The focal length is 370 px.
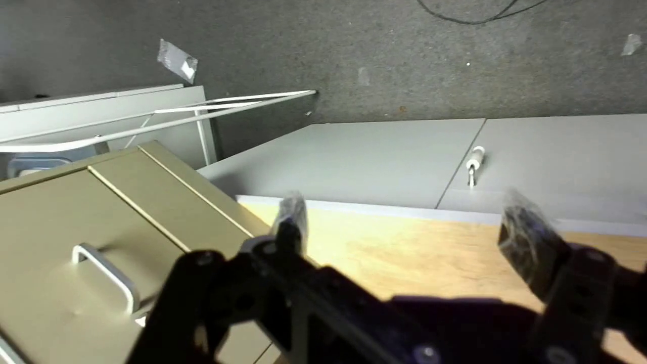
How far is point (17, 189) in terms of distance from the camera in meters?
0.487

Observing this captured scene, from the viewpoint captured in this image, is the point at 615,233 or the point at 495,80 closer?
the point at 615,233

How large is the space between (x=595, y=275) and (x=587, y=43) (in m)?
1.114

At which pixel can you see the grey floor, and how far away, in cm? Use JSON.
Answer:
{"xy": [328, 40], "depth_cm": 132.9}

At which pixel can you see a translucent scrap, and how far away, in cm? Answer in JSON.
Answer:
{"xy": [177, 60], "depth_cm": 172.3}

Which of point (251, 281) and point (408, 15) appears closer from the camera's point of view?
point (251, 281)

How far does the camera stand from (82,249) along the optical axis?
411mm

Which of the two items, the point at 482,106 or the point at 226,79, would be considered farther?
the point at 226,79

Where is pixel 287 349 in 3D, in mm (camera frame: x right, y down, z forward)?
(-11, 47, 105)

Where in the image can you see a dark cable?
(470, 21)

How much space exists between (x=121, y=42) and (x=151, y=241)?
5.961 feet

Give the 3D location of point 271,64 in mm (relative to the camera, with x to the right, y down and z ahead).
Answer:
(-220, -470, 1484)

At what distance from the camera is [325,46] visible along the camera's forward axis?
4.404 feet

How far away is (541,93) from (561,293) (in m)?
1.130

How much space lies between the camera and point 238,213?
57.5cm

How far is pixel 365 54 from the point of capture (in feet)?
4.174

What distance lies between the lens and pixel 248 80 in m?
1.564

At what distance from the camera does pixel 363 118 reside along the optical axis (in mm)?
1350

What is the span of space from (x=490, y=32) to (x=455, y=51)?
103mm

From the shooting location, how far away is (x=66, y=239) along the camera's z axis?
1.467ft
